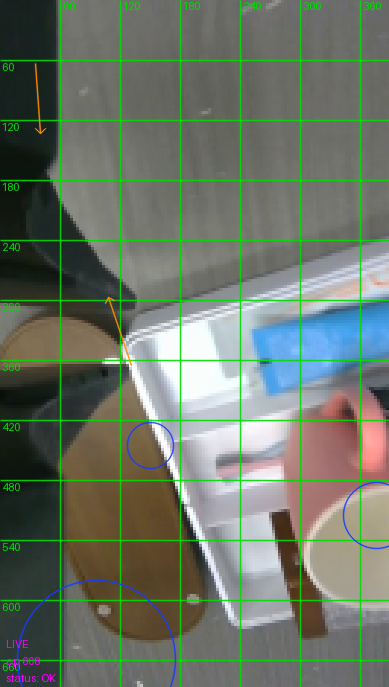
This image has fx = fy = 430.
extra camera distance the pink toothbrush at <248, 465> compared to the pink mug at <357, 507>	0.090 meters
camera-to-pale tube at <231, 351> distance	0.276 meters
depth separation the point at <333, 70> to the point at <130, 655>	0.178 meters
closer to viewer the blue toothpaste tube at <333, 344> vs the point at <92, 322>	The blue toothpaste tube at <333, 344>
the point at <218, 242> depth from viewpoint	0.281 meters
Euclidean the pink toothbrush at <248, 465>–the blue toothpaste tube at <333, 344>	0.120 meters
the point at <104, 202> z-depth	0.271 meters
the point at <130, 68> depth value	0.245 meters
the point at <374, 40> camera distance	0.242 meters
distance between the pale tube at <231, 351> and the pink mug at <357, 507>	0.114 meters
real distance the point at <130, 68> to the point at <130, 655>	0.510 meters
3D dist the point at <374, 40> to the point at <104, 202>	0.181 meters
